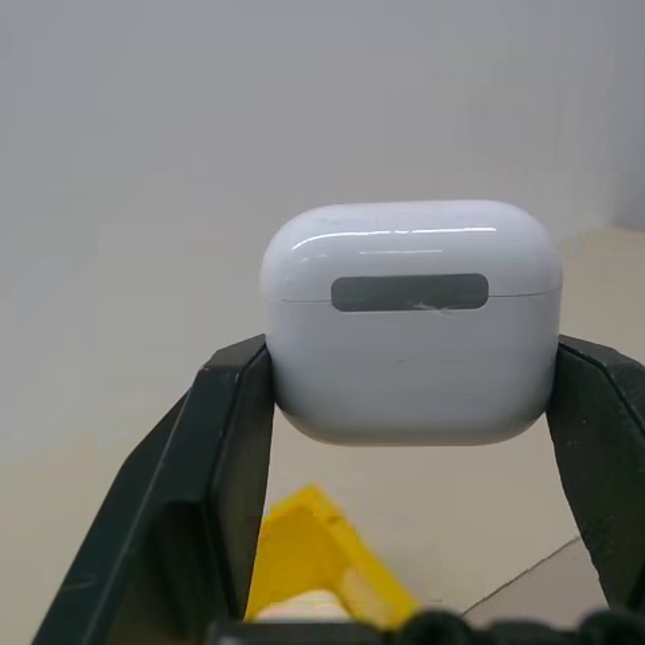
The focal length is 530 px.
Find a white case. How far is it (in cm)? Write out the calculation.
Pixel: (414, 309)
Opposite edges: (269, 322), (558, 322)
Size in pixels = 558 − 269 = 289 px
Physical size ≈ 4.6 cm
Distance = focal length × physical size / size in pixels = 530 × 4.6 / 289 = 8.4 cm
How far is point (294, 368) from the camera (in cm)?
8.7
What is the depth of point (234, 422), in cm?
7.0
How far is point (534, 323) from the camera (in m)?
0.08
